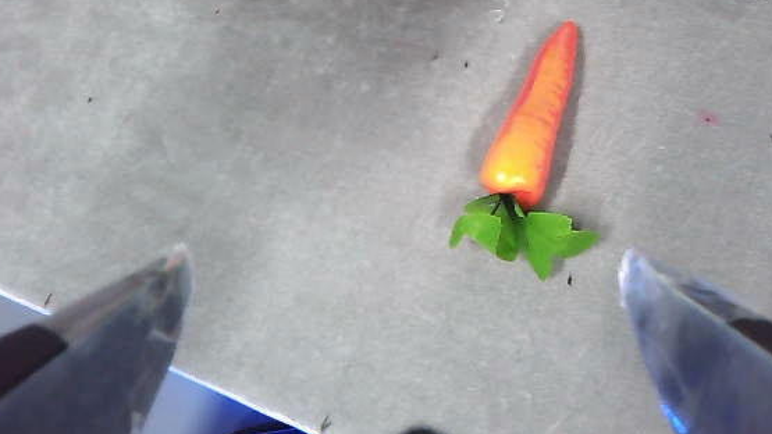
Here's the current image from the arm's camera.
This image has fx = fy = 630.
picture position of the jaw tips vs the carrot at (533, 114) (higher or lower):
lower
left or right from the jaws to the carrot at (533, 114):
right
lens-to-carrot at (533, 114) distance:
37.8cm
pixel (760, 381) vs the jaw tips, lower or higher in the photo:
lower
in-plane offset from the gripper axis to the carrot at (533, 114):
right: 7.4cm and down: 4.6cm
